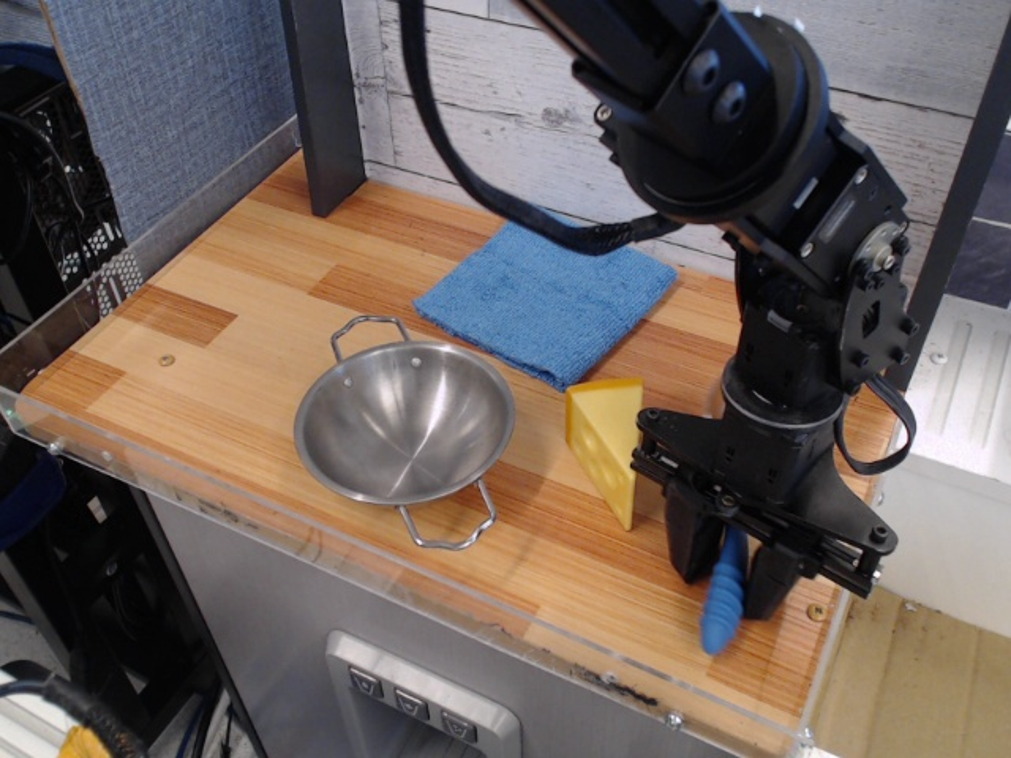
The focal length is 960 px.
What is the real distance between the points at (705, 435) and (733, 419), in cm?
3.8
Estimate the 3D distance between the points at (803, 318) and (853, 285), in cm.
3.0
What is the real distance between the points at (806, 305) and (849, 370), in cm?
2.4
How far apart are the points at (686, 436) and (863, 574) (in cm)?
7.9
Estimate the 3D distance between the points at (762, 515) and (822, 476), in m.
0.027
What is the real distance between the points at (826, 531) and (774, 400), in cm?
5.6
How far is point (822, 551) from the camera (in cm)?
35.0
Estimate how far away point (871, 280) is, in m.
0.271
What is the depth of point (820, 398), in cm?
31.6
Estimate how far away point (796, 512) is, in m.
0.341
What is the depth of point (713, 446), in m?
0.365
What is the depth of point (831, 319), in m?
0.296
